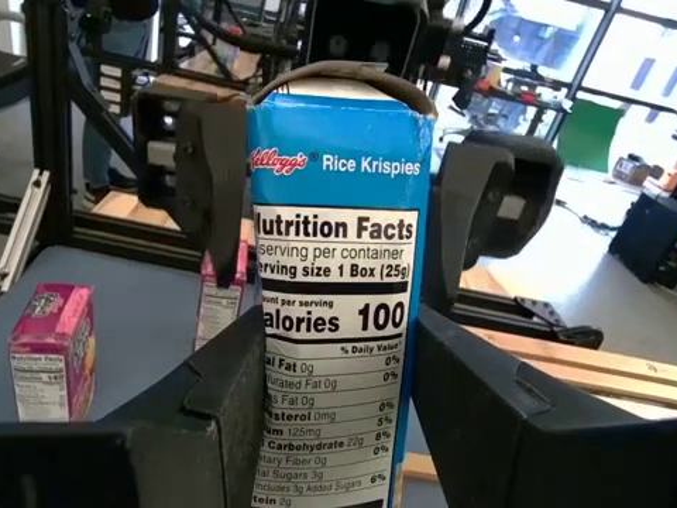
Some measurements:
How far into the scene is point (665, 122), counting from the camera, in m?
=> Point (665, 122) sits 4.080m from the camera.
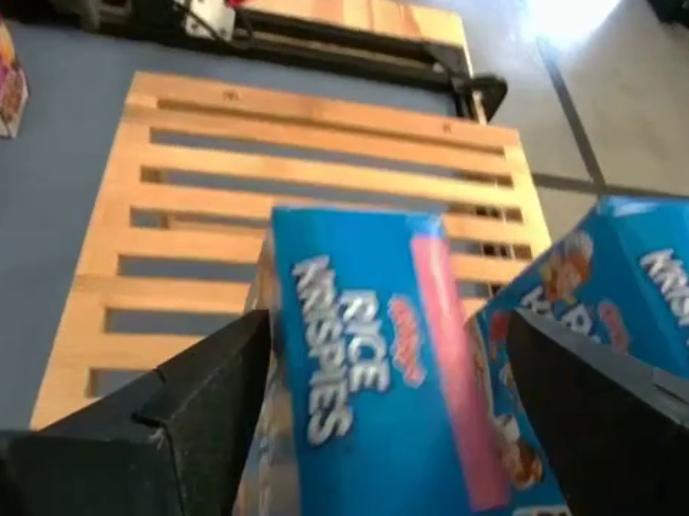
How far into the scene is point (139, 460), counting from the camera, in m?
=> Point (139, 460) sits 0.051m from the camera.
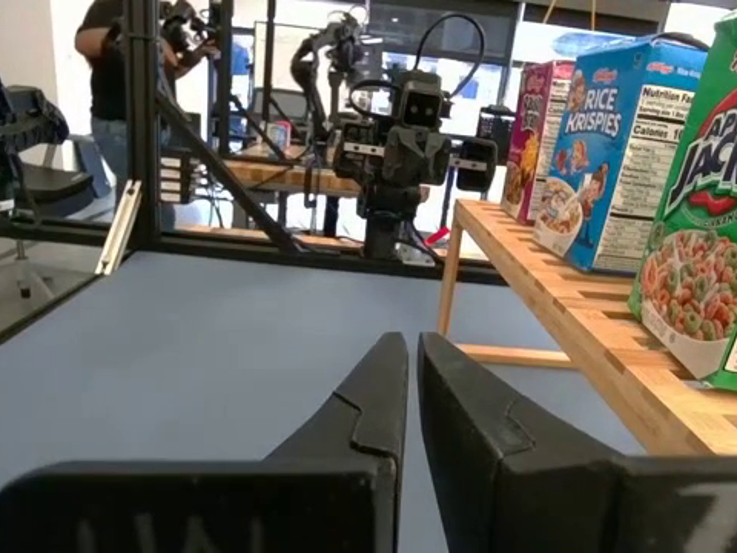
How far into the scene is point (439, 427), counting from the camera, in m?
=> Point (439, 427) sits 0.089m from the camera.
